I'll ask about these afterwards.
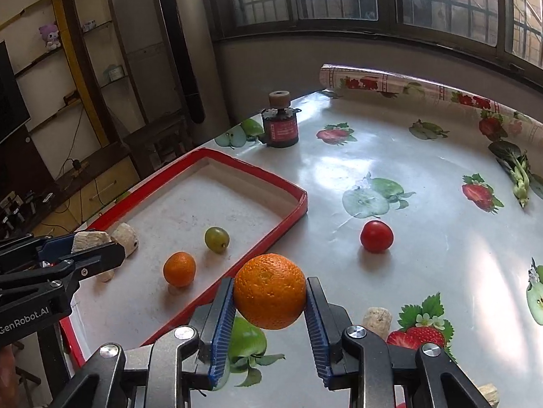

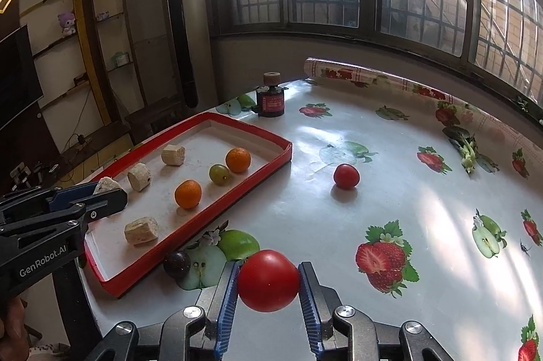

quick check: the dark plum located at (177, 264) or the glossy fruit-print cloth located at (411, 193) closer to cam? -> the dark plum
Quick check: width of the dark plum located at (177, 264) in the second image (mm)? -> 26 mm
